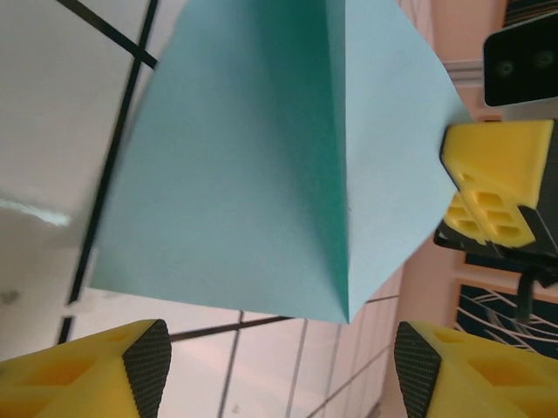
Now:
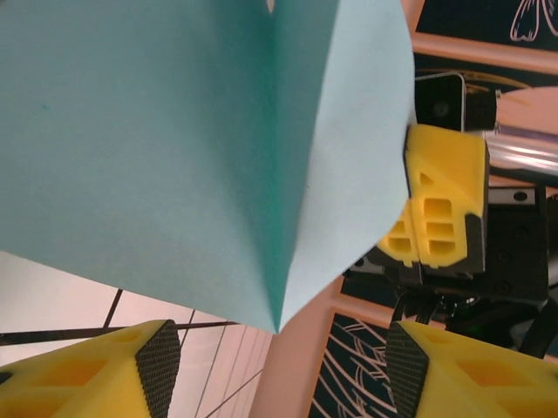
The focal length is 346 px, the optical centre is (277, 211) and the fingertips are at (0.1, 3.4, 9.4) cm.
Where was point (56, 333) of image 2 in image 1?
[205, 330]
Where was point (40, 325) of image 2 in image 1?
[194, 326]
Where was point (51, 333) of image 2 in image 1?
[201, 330]
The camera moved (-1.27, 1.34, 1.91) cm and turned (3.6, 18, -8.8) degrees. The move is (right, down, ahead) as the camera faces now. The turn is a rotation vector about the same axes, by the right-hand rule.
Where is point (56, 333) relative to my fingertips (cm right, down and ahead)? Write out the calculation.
Match in image 1: (205, 330)
Lens distortion: small
With the camera's turn undone = (205, 330) rotated by (-3.6, -18, 8.8) degrees = (52, 350)
Disparity in y = 350 − 333 = 17 px
Pixels from centre = 350 − 211 = 139 px
Depth = (focal length × move down − pixels from centre × move ahead) / disparity = (346 × 1.34 − 139 × 1.91) / 17 = (463.64 − 265.49) / 17 = 198.15 / 17 = 11.7 cm
Right of the camera = (x − centre x) × depth / focal length = (56 − 277) × 11.7 / 346 = -7.5 cm
Down from the camera = (y − centre y) × depth / focal length = (333 − 211) × 11.7 / 346 = 4.1 cm
Offset = (right, down, depth) − fingertips = (-7.5, 4.1, 11.7) − (0.1, 3.4, 9.4) = (-7.6, 0.7, 2.3) cm
Between the fingers? no
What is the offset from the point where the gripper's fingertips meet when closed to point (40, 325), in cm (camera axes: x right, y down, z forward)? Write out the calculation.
Match in image 1: (194, 326)
Lens distortion: small
With the camera's turn undone = (194, 326) rotated by (-3.6, -18, 8.8) degrees = (39, 344)
Disparity in y = 344 − 325 = 19 px
Pixels from centre = 344 − 211 = 133 px
Depth = (focal length × move down − pixels from centre × move ahead) / disparity = (346 × 1.34 − 133 × 1.91) / 19 = (463.64 − 254.03) / 19 = 209.61 / 19 = 11.0 cm
Right of the camera = (x − centre x) × depth / focal length = (40 − 277) × 11.0 / 346 = -7.5 cm
Down from the camera = (y − centre y) × depth / focal length = (325 − 211) × 11.0 / 346 = 3.6 cm
Offset = (right, down, depth) − fingertips = (-7.5, 3.6, 11.0) − (0.1, 3.4, 9.4) = (-7.6, 0.2, 1.6) cm
Between the fingers? no
